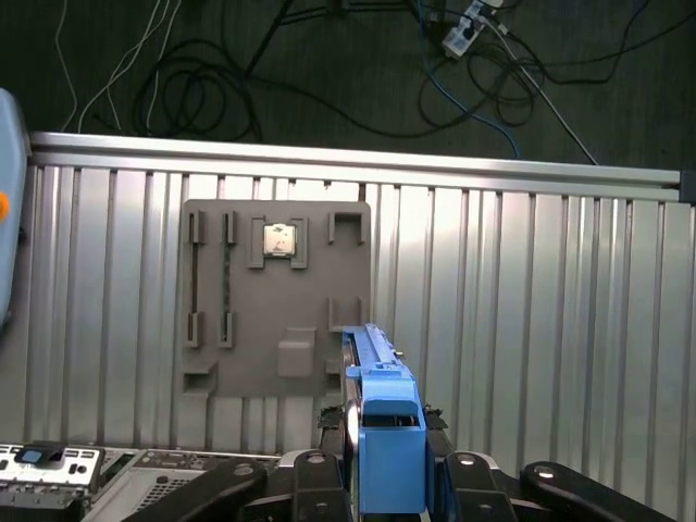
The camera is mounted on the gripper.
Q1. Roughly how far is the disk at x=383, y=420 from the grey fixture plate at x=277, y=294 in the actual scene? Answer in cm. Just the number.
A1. 35.0

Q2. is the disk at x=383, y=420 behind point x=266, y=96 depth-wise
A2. no

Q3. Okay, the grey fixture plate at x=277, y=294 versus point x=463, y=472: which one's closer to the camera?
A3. point x=463, y=472

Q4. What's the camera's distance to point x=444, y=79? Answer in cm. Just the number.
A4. 131.0

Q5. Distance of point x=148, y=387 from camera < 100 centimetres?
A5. yes

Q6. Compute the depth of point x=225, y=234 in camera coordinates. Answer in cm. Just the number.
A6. 45.4

